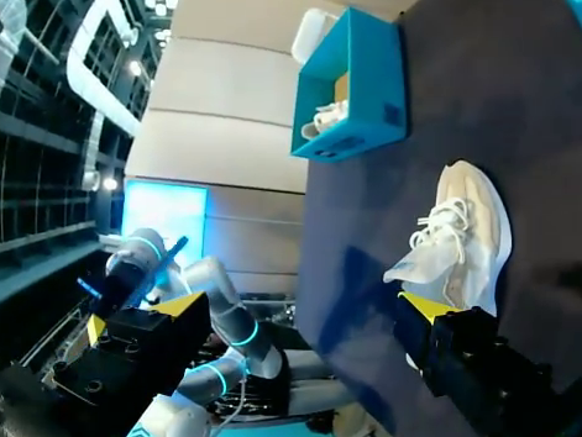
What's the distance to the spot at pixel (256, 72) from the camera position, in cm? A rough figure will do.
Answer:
Maybe 217 cm.
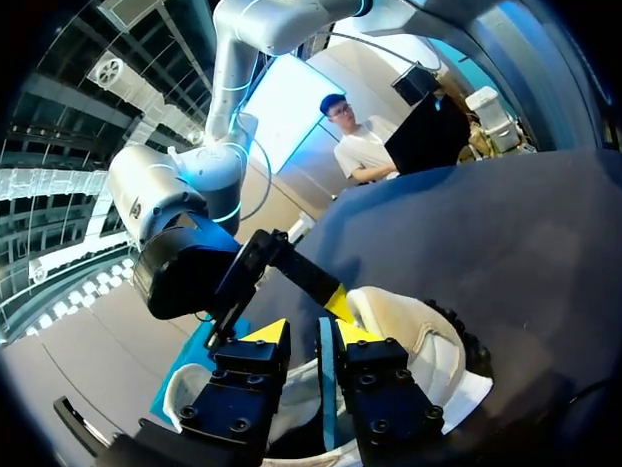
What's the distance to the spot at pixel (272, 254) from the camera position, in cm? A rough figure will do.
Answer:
Maybe 16 cm.
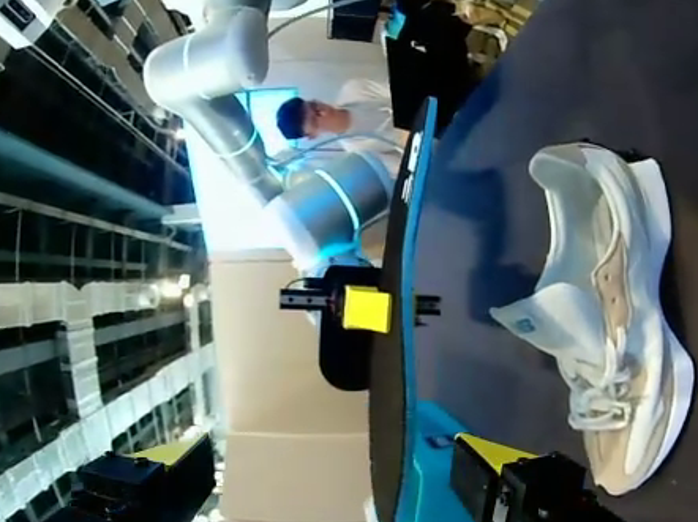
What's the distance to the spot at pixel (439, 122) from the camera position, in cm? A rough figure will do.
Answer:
Maybe 101 cm.
